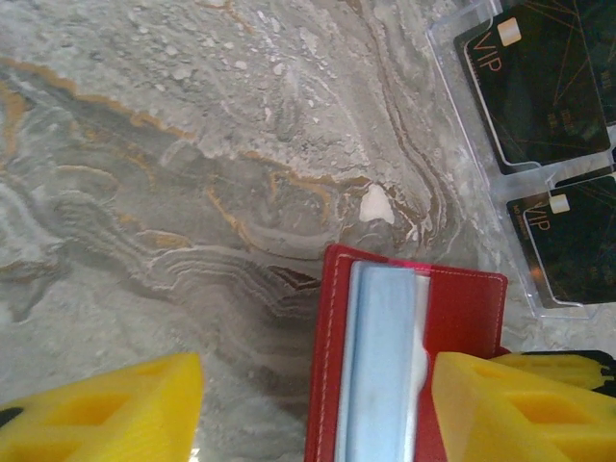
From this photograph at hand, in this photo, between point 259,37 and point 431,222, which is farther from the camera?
point 431,222

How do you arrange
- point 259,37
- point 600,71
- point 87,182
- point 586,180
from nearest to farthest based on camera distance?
point 87,182, point 259,37, point 600,71, point 586,180

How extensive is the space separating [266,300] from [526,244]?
18.1 centimetres

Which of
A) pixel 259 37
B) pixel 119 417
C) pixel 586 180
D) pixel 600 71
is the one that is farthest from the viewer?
pixel 586 180

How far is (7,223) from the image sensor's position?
9.9cm

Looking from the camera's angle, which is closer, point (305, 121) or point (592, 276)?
point (305, 121)

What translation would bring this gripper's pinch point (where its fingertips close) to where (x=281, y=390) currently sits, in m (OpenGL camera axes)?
(-0.013, -0.026, -0.051)

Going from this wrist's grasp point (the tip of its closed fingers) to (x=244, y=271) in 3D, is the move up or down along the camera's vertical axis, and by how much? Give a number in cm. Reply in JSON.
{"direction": "up", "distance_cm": 2.0}

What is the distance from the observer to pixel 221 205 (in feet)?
0.434

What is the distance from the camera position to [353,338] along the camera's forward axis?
12.7cm

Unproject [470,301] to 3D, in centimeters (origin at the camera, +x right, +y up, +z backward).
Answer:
(7.5, -3.3, -17.9)

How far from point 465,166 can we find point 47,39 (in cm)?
19.4

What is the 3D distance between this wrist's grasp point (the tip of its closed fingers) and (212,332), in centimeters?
5.1

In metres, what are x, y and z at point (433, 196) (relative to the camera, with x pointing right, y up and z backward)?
(0.063, 0.018, -0.197)

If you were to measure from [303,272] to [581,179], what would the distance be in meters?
0.171

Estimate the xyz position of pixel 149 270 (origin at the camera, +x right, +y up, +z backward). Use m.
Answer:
(-0.051, -0.012, -0.119)

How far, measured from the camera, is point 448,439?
0.278 feet

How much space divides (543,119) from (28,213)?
0.758ft

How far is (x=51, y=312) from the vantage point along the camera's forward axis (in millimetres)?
104

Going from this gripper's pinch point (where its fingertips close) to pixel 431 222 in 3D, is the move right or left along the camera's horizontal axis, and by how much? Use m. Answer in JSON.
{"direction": "right", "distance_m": 0.060}

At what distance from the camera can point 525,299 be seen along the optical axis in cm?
24.7

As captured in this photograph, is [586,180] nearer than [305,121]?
No

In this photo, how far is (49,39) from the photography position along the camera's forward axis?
0.105 m

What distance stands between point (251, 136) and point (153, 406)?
9.8 cm

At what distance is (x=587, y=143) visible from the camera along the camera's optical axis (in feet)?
0.647

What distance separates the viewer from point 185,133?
0.125 meters
